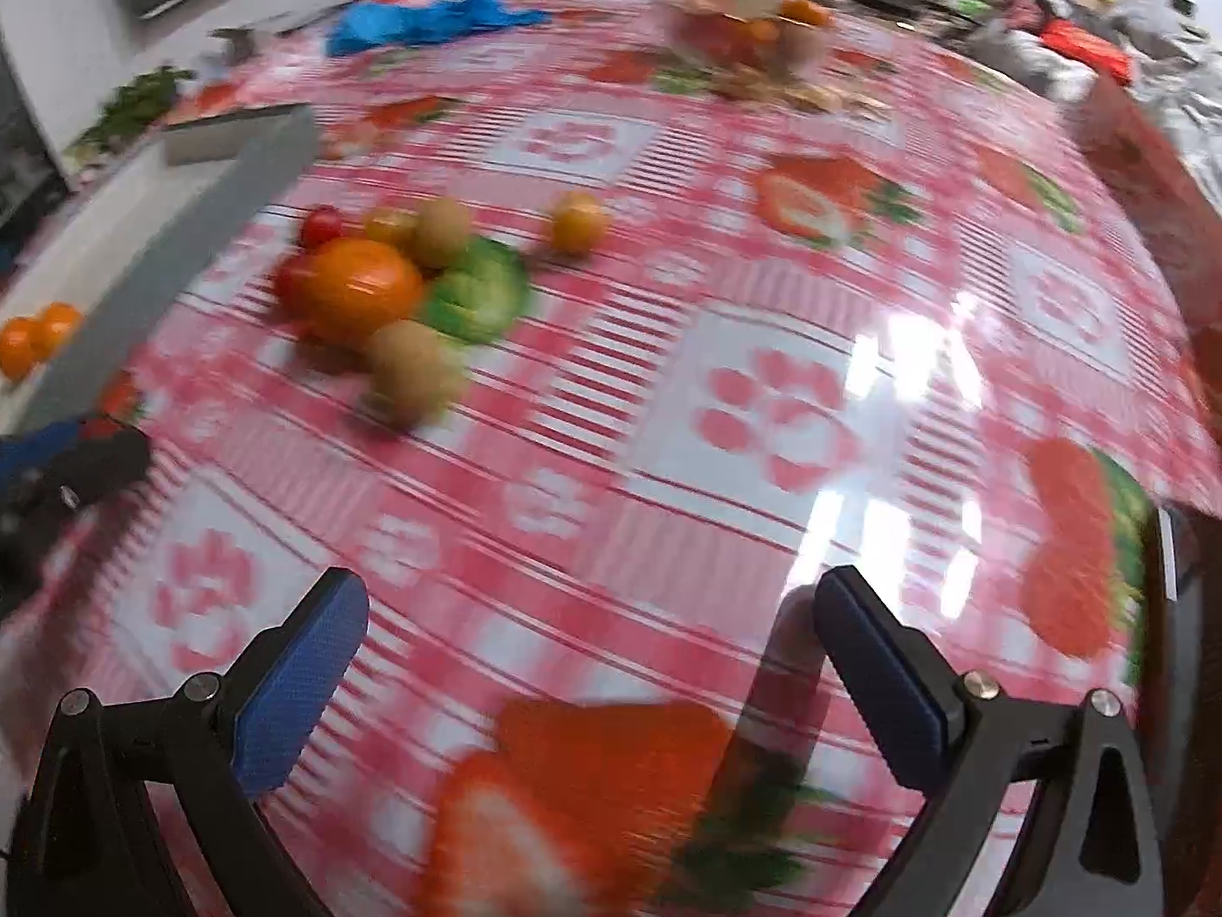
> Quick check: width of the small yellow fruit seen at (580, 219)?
~2 cm
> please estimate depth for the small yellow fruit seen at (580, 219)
~17 cm
